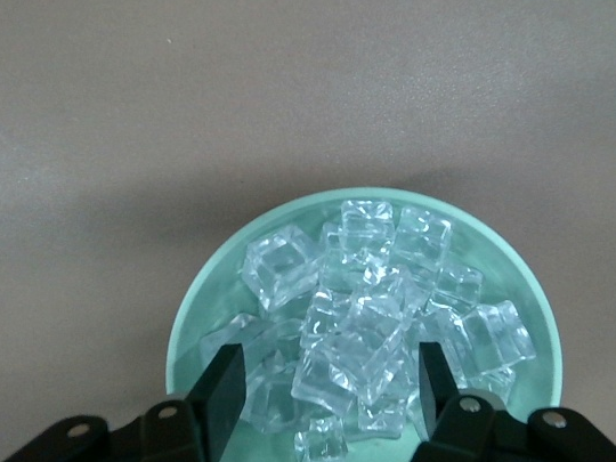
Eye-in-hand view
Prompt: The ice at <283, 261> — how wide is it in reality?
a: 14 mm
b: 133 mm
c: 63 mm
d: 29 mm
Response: d

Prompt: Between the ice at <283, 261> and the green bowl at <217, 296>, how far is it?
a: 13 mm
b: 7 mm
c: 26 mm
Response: c

